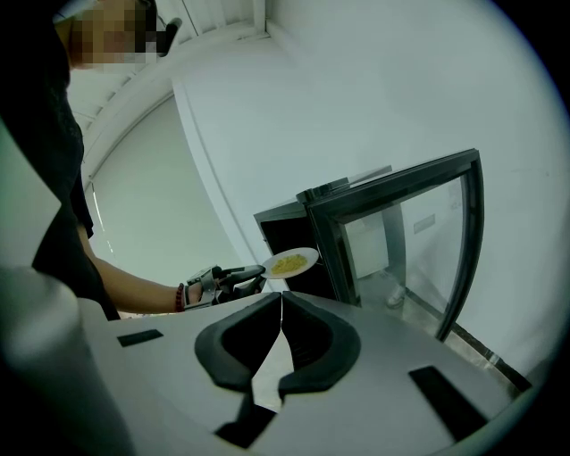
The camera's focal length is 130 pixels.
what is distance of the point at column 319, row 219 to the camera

The range from the camera to the point at column 319, row 219 is 15.6 centimeters.

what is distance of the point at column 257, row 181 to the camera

The range from the camera to the point at column 257, row 181 is 83.9 centimeters.

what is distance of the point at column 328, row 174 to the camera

The range from the camera to the point at column 328, row 174 is 81.5 centimeters.

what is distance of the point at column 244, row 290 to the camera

The range from the camera to the point at column 244, row 290 is 30.5 centimeters.

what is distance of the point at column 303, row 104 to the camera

The range from the camera to the point at column 303, row 104 is 71.3 centimeters.

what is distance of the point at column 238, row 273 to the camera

The range from the camera to the point at column 238, row 273 is 29.3 centimeters.

